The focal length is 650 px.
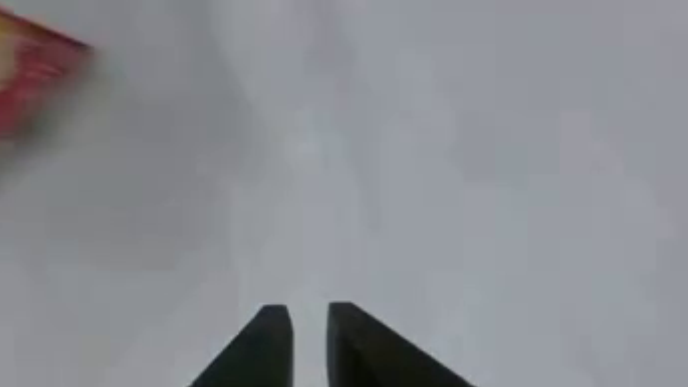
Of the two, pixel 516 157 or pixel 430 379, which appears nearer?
pixel 430 379

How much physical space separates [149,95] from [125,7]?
73mm

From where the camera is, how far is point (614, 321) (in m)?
0.244

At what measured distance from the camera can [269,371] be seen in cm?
7.7

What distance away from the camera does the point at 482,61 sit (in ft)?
1.069

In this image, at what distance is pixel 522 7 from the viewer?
0.350 meters

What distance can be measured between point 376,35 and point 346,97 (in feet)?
0.152

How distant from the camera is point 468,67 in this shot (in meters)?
0.323

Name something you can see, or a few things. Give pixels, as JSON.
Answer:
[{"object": "thin slit", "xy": [311, 325]}]

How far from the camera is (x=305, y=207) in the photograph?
0.270 metres

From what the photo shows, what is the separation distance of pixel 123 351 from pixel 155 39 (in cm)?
17.5

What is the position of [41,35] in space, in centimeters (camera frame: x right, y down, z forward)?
(-15.6, -8.2, 31.9)

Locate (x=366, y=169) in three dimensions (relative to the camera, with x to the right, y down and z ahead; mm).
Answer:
(8, -10, 283)

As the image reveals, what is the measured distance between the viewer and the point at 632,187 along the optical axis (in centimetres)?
28.1

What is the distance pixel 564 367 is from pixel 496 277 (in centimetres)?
3.9

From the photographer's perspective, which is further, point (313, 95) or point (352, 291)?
point (313, 95)

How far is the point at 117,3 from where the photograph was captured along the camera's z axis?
35.1 centimetres

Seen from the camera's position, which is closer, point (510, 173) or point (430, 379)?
point (430, 379)
